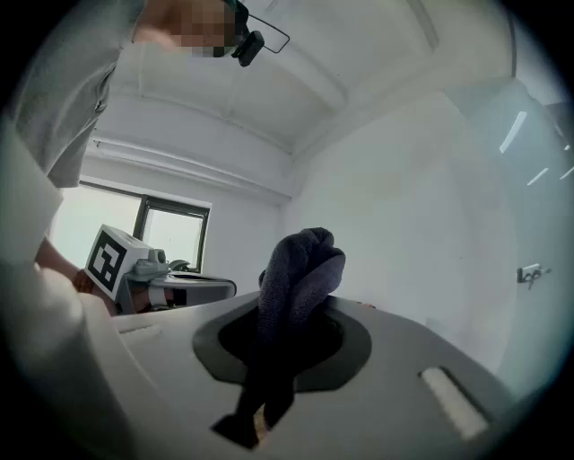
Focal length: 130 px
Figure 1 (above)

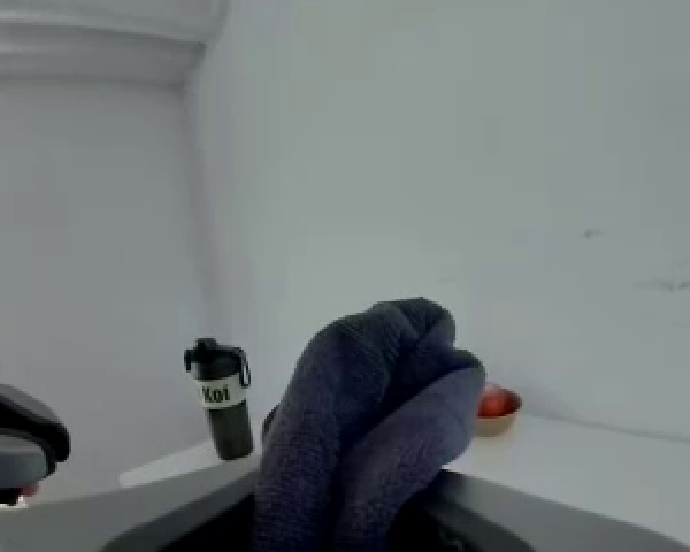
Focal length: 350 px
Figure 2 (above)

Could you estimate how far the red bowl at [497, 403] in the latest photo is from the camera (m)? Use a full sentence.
The range from the camera to the red bowl at [497, 403] in the latest photo is 0.54 m.
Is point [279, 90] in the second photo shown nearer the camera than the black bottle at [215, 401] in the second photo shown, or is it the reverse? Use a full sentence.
Between the black bottle at [215, 401] in the second photo shown and point [279, 90] in the second photo shown, the nearer to the camera turns out to be the black bottle at [215, 401] in the second photo shown.
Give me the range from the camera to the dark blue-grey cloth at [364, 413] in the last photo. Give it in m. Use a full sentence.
The dark blue-grey cloth at [364, 413] in the last photo sits 0.09 m from the camera.
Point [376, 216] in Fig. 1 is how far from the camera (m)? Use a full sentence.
Point [376, 216] in Fig. 1 is at a depth of 1.02 m.
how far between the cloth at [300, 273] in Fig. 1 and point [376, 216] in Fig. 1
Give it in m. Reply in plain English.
Straight-line distance, the cloth at [300, 273] in Fig. 1 to point [376, 216] in Fig. 1: 1.20 m.
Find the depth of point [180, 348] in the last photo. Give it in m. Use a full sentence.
From the lens, point [180, 348] in the last photo is about 1.55 m away.
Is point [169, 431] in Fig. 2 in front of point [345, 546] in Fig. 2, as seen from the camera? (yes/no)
no
